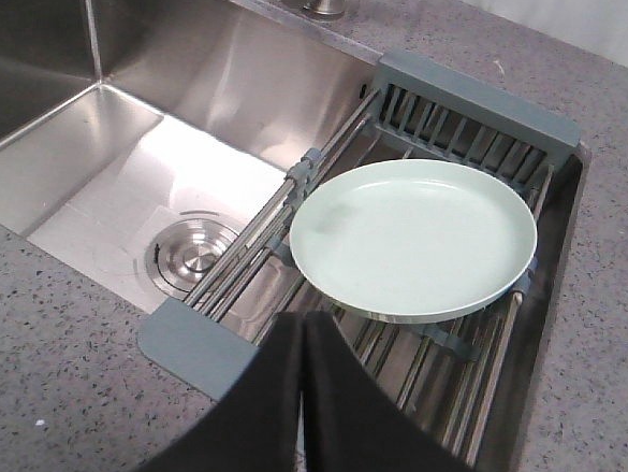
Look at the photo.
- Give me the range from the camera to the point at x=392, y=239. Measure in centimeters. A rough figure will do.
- 43 centimeters.
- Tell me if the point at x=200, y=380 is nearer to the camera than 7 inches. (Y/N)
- N
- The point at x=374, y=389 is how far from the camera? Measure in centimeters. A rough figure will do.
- Close to 9 centimeters.
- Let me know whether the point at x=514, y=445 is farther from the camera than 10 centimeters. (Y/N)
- Y
